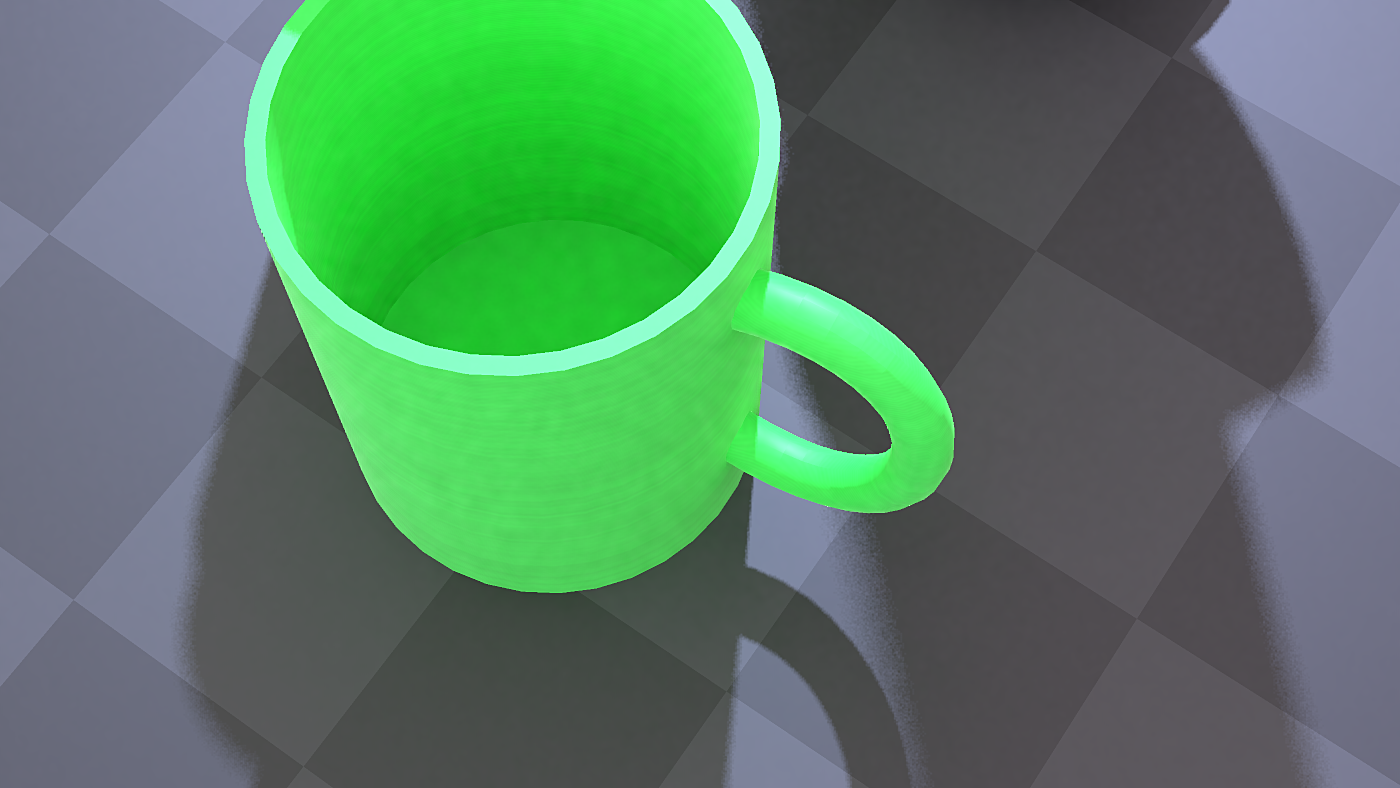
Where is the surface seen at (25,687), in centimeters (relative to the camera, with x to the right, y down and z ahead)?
(-12.1, 5.3, 36.8)

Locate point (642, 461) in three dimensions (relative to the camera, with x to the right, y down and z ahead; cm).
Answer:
(-0.9, 1.1, 32.6)

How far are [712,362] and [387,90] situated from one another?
2.95 inches

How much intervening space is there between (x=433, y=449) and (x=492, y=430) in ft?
0.058

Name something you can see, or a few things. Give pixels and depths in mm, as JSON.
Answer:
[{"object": "mug", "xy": [552, 244], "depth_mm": 398}]

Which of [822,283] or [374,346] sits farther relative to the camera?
[822,283]

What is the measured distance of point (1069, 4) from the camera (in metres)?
0.425

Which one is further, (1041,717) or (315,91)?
(1041,717)

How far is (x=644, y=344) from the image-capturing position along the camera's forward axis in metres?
0.286

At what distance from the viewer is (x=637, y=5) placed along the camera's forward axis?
1.062 ft

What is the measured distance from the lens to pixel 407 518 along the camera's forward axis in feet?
1.192

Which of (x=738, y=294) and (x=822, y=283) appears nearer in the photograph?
(x=738, y=294)

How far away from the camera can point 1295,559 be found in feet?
1.241

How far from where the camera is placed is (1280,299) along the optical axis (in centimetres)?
39.9

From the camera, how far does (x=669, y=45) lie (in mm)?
328

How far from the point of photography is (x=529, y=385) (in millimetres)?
286

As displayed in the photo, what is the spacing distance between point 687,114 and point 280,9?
121 mm
